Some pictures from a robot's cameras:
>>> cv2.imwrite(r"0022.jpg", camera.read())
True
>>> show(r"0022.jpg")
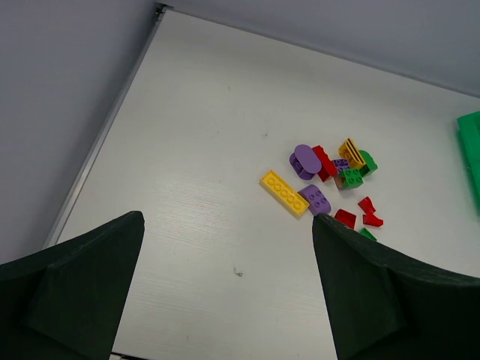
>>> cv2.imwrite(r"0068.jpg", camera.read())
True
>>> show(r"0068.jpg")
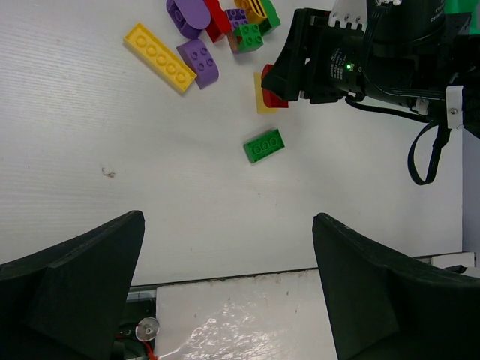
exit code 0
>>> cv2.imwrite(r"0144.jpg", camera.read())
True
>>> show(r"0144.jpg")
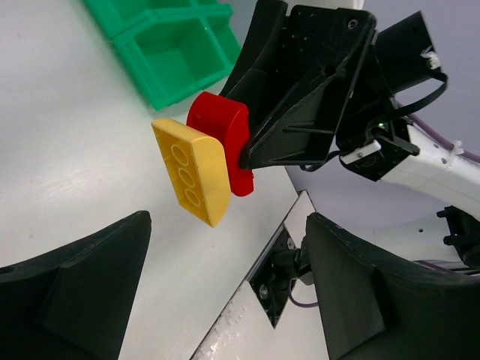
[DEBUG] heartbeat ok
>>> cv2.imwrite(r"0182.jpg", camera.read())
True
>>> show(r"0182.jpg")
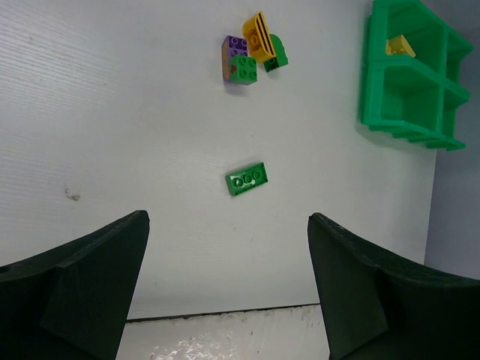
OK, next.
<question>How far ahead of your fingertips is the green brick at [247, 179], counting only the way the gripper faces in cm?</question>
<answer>19.3 cm</answer>
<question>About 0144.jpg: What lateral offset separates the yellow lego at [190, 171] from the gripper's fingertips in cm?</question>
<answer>Left by 1.8 cm</answer>
